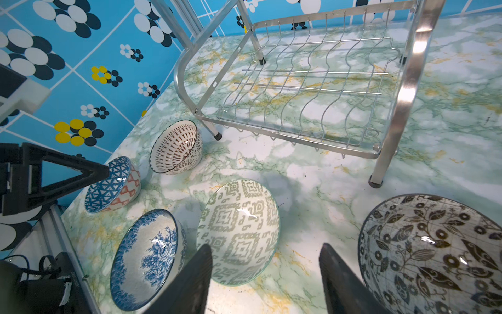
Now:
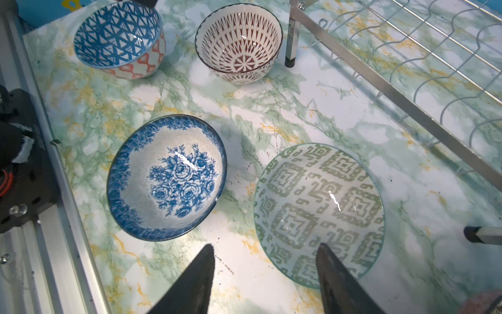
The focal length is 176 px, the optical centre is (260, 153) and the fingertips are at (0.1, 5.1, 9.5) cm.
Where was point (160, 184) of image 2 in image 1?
[151, 269]
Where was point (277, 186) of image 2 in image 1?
[222, 226]
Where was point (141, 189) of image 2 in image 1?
[137, 278]
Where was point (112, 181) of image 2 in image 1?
[113, 280]
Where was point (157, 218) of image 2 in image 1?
[149, 293]
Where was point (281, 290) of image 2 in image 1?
[252, 307]
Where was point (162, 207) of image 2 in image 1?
[154, 284]
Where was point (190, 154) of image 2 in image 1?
[166, 235]
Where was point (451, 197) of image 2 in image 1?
[351, 163]
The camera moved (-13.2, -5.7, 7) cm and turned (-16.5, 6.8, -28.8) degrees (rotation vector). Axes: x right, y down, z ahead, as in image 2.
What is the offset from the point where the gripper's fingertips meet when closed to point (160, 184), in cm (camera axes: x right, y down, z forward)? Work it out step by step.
Match in image 1: (151, 269)
Lens distortion: small
With the camera's turn undone = (151, 269) rotated by (16.5, -6.8, 28.8) degrees = (101, 147)
Shift in x = 101 - 160 = -59 px
Pixels from centre = 101 - 260 = -159 px
Depth = (focal length * move right - pixels from centre * move ahead) / shift = (176 * (-13.2) - (-159) * 7) / (-59) = (-2323.2 - (-1113)) / (-59) = -1210.2 / (-59) = 20.5 cm
Right of the camera: about -11.8 cm
Down from the camera: about 3.4 cm
Offset = (right, down, depth) - fingertips = (-11.8, 3.4, 20.5) - (0.1, 5.1, 9.5) = (-11.9, -1.7, 11.0) cm
Between the fingers? no
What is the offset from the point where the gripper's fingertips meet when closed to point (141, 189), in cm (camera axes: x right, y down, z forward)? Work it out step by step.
Match in image 1: (137, 278)
Lens distortion: small
With the camera's turn undone = (137, 278) rotated by (16.5, -6.8, 28.8) degrees = (84, 148)
Shift in x = 84 - 141 = -57 px
Pixels from centre = 84 - 260 = -176 px
Depth = (focal length * move right - pixels from centre * move ahead) / shift = (176 * (-13.2) - (-176) * 7) / (-57) = (-2323.2 - (-1232)) / (-57) = -1091.2 / (-57) = 19.1 cm
Right of the camera: about -13.0 cm
Down from the camera: about 3.6 cm
Offset = (right, down, depth) - fingertips = (-13.0, 3.6, 19.1) - (0.1, 5.1, 9.5) = (-13.1, -1.5, 9.6) cm
Between the fingers? no
